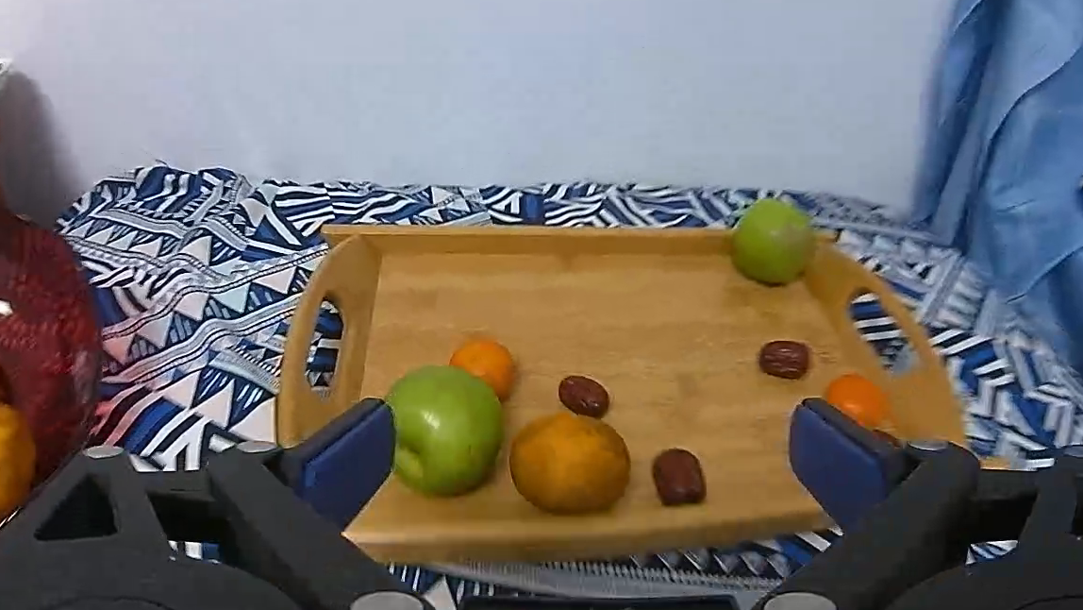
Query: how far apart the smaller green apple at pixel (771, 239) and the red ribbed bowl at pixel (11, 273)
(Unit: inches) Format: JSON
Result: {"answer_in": 19.3}
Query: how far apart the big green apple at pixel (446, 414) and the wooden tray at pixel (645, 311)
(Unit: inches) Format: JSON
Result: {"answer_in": 7.5}
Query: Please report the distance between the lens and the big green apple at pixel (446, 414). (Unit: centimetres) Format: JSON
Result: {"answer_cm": 28.4}
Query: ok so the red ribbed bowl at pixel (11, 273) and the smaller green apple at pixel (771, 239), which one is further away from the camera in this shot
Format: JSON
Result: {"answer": "smaller green apple"}
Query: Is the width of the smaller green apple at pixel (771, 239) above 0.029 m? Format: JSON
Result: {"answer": true}
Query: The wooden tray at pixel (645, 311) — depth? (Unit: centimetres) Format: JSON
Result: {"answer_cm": 44.6}
